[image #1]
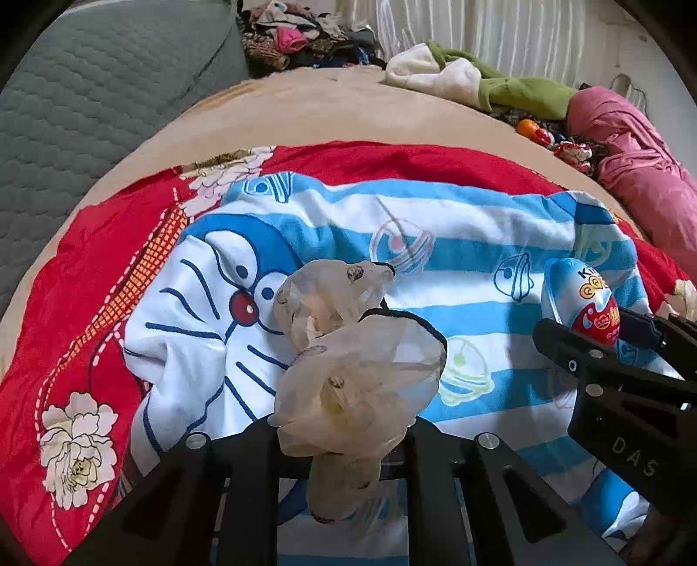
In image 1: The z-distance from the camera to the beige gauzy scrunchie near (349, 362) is 6.8 cm.
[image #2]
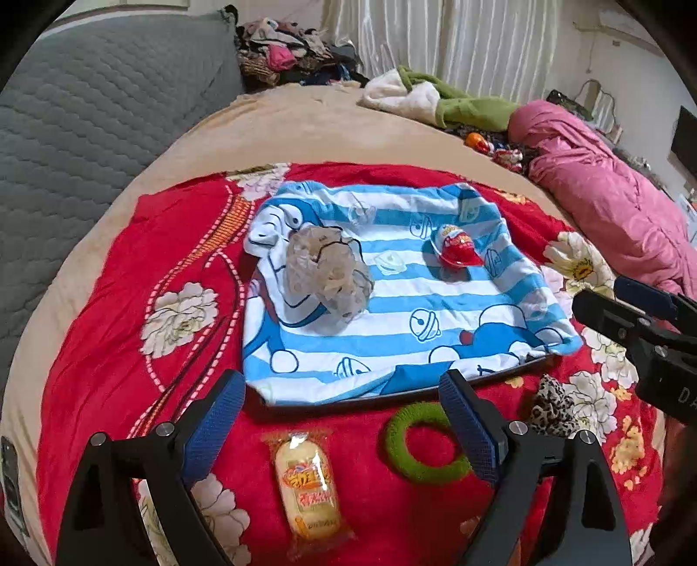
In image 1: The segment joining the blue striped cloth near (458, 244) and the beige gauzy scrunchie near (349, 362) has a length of 10.6 cm.
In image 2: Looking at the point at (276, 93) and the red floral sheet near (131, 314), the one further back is the point at (276, 93).
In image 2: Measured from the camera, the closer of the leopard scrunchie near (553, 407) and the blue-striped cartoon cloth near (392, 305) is the leopard scrunchie.
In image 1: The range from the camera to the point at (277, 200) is 13.9 cm.
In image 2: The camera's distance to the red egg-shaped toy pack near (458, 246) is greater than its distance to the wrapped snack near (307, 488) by 13.2 cm.
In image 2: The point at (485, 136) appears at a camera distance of 63.6 cm.
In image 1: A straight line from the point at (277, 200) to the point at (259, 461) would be 12.6 cm long.
